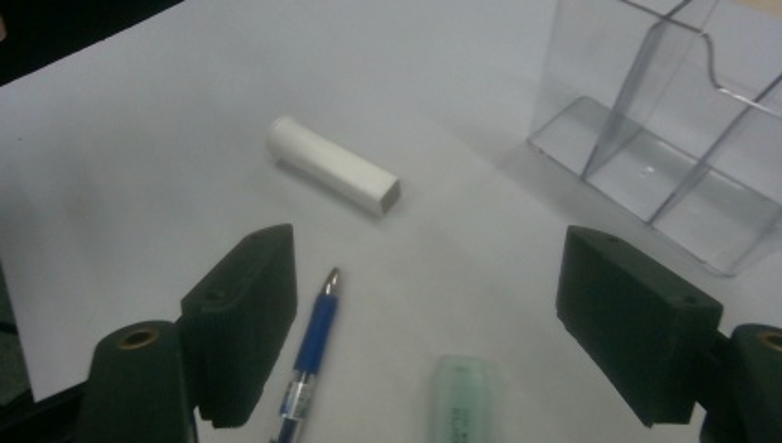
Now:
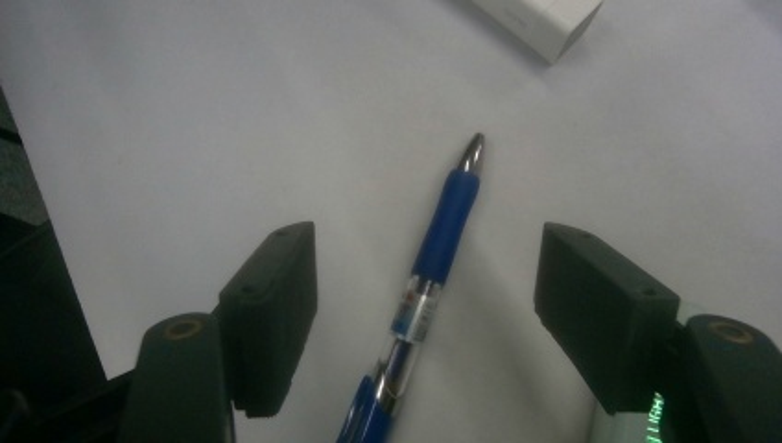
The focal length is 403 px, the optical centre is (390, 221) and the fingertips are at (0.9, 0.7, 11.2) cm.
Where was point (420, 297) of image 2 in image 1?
[298, 385]
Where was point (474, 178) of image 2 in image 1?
[334, 297]
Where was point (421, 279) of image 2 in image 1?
[299, 372]
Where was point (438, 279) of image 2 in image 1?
[311, 370]
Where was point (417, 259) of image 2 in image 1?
[296, 358]
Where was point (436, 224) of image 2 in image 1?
[309, 331]
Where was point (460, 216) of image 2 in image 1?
[322, 325]
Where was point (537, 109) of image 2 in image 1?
[375, 247]
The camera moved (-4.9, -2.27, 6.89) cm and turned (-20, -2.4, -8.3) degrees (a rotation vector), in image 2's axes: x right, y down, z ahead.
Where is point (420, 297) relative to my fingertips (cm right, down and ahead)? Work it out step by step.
Match in image 1: (298, 385)
Lens distortion: small
Without the rotation = (298, 385) rotated by (20, 2.4, 8.3) degrees = (310, 223)
Disparity in x = 310 − 420 = -110 px
Pixels from centre = 310 − 390 = -80 px
Depth = (focal length × move right − pixels from centre × move ahead) / disparity = (403 × (-4.9) − (-80) × 6.89) / (-110) = (-1974.7 − (-551.2)) / (-110) = -1423.5 / (-110) = 12.9 cm
Right of the camera = (x − centre x) × depth / focal length = (420 − 390) × 12.9 / 403 = 1.0 cm
Down from the camera = (y − centre y) × depth / focal length = (297 − 221) × 12.9 / 403 = 2.4 cm
Offset = (right, down, depth) − fingertips = (1.0, 2.4, 12.9) − (0.9, 0.7, 11.2) = (0.1, 1.7, 1.7) cm
Is that point where the fingertips would close? no
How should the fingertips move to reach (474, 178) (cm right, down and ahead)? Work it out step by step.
Match in image 1: (334, 297)
Lens distortion: small
Without the rotation = (334, 297) rotated by (20, 2.4, 8.3) degrees = (351, 148)
Disparity in x = 351 − 474 = -123 px
Pixels from centre = 351 − 390 = -39 px
Depth = (focal length × move right − pixels from centre × move ahead) / disparity = (403 × (-4.9) − (-39) × 6.89) / (-123) = (-1974.7 − (-268.71)) / (-123) = -1705.99 / (-123) = 13.9 cm
Right of the camera = (x − centre x) × depth / focal length = (474 − 390) × 13.9 / 403 = 2.9 cm
Down from the camera = (y − centre y) × depth / focal length = (178 − 221) × 13.9 / 403 = -1.5 cm
Offset = (right, down, depth) − fingertips = (2.9, -1.5, 13.9) − (0.9, 0.7, 11.2) = (2.0, -2.2, 2.7) cm
Is that point where the fingertips would close? no
